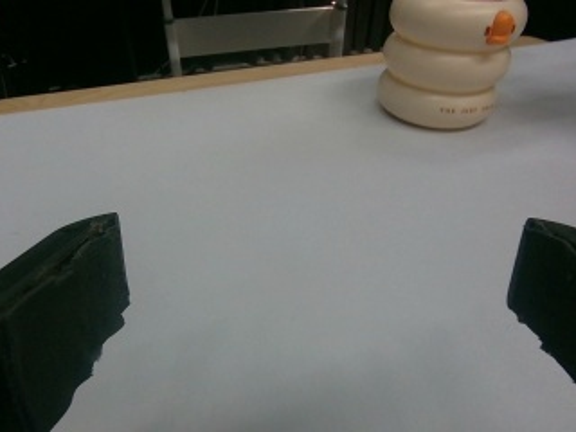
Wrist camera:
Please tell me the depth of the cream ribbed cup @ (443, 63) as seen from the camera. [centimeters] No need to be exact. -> 30 centimeters
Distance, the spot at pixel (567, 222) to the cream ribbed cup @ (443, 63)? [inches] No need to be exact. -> 6 inches
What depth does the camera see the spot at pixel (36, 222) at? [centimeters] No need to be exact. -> 23 centimeters
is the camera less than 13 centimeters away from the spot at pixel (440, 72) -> no
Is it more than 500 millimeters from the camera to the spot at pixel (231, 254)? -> no
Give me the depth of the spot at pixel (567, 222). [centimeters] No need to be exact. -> 25 centimeters
